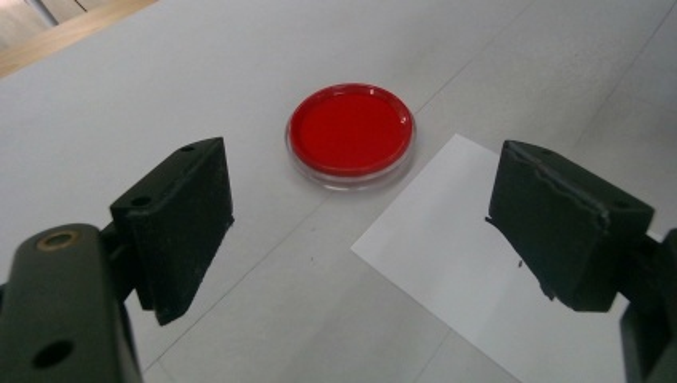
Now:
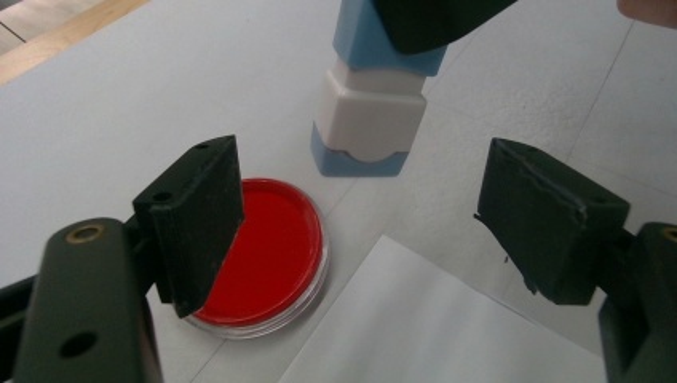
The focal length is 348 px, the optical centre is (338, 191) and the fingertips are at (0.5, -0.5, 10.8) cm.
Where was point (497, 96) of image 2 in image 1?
[553, 45]
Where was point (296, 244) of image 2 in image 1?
[383, 131]
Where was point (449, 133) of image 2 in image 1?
[510, 69]
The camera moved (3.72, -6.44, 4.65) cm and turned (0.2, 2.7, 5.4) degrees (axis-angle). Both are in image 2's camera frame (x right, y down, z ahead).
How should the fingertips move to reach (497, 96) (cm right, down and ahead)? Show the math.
Same point in image 1: (553, 45)
Lens distortion: small
Without the rotation = (553, 45) rotated by (-0.2, -2.7, -5.4) degrees = (517, 32)
Parallax in y = 32 − 96 = -64 px
Pixels from centre = 32 − 191 = -159 px
Depth = (focal length × move down − pixels from centre × move ahead) / parallax = (348 × (-6.44) − (-159) × 4.65) / (-64) = (-2241.12 − (-739.35)) / (-64) = -1501.77 / (-64) = 23.5 cm
Right of the camera ≈ 10.8 cm
Down from the camera ≈ -6.5 cm
Offset = (right, down, depth) − fingertips = (10.8, -6.5, 23.5) − (0.5, -0.5, 10.8) = (10.3, -6.0, 12.7) cm
Between the fingers? no
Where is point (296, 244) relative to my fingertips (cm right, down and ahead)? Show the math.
Same point in image 1: (383, 131)
Lens distortion: small
Without the rotation = (383, 131) rotated by (-0.2, -2.7, -5.4) degrees = (361, 129)
Parallax in y = 129 − 244 = -115 px
Pixels from centre = 129 − 191 = -62 px
Depth = (focal length × move down − pixels from centre × move ahead) / parallax = (348 × (-6.44) − (-62) × 4.65) / (-115) = (-2241.12 − (-288.3)) / (-115) = -1952.82 / (-115) = 17.0 cm
Right of the camera = (x − centre x) × depth / focal length = (296 − 338) × 17.0 / 348 = -2.1 cm
Down from the camera = (y − centre y) × depth / focal length = (244 − 191) × 17.0 / 348 = 2.6 cm
Offset = (right, down, depth) − fingertips = (-2.1, 2.6, 17.0) − (0.5, -0.5, 10.8) = (-2.6, 3.1, 6.2) cm
Between the fingers? no
